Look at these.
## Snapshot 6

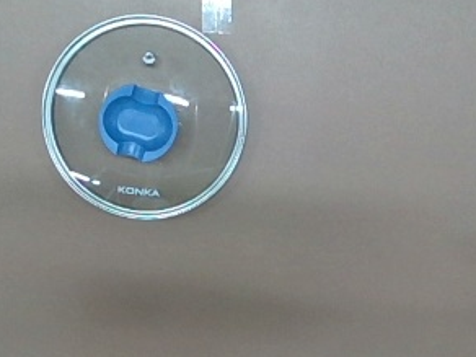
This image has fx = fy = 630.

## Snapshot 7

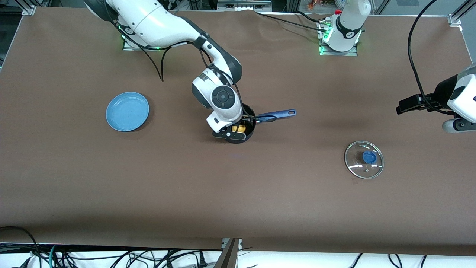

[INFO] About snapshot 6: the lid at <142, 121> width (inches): 6.7
